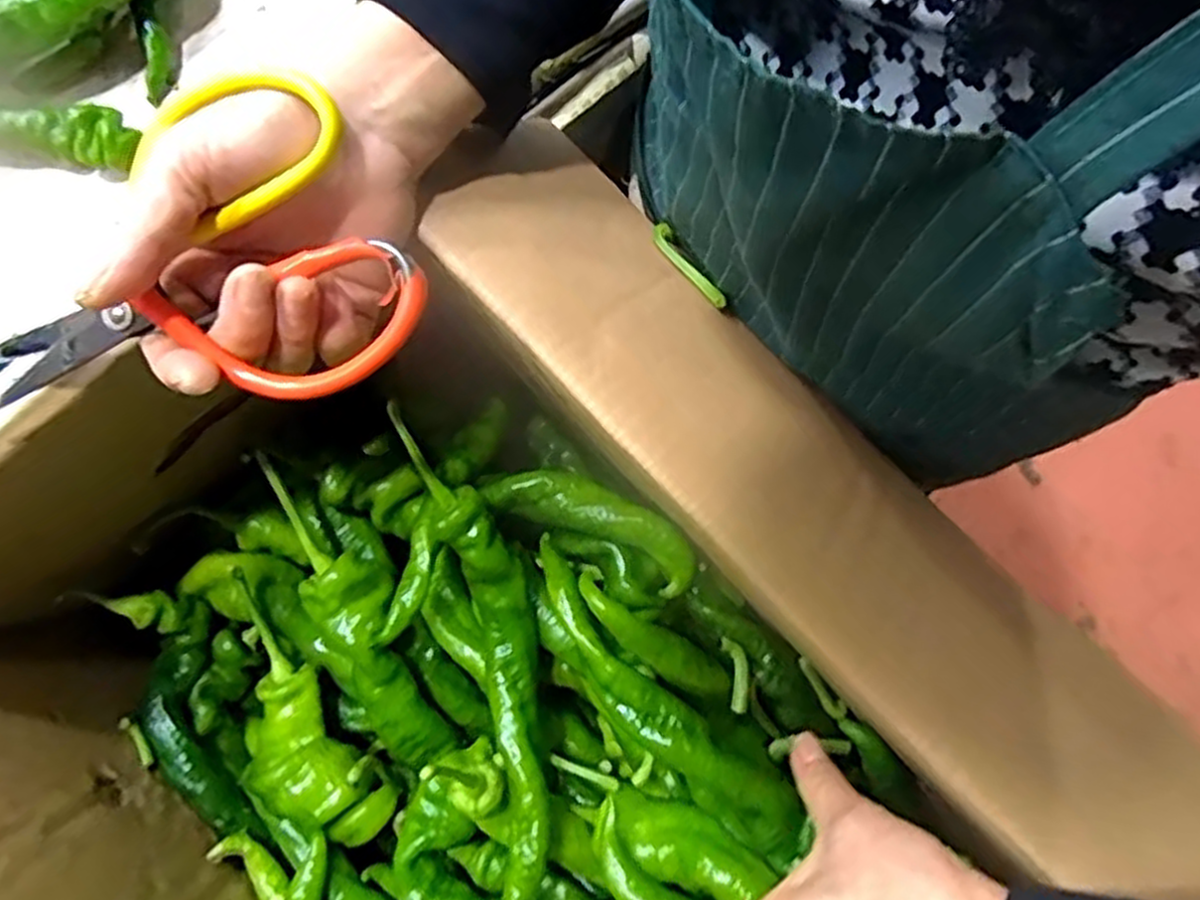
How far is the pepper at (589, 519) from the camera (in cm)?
40.9
